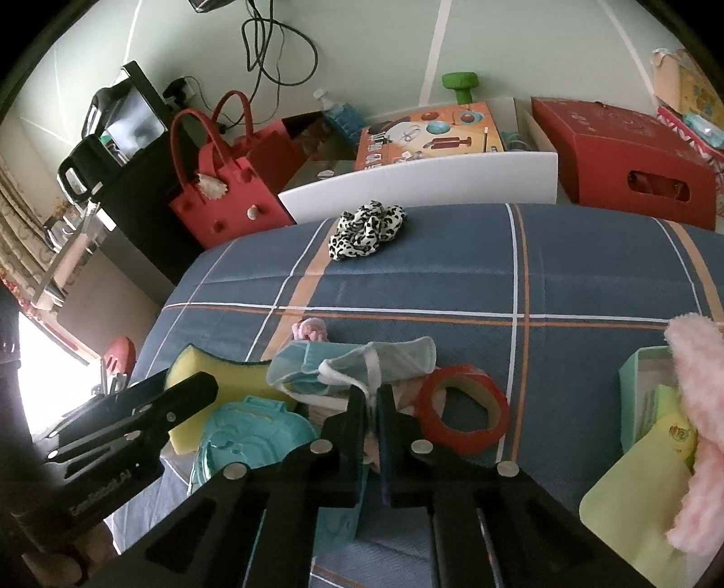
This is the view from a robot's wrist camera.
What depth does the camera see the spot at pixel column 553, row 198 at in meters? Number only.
0.268
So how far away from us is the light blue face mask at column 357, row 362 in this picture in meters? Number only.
0.132
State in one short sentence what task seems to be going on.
The gripper seems to be picking up or handling a light blue face mask.
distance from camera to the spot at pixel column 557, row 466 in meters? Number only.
0.120
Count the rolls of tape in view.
One roll of tape.
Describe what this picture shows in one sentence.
A black gripper reaches over a blue plaid cloth holding a light blue face mask, a teal plastic case, a yellow sponge-like item and a roll of red tape, with a red bag and boxes behind.
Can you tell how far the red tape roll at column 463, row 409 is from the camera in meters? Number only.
0.166
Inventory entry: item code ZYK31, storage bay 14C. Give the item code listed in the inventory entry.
The item code is ZYK31.
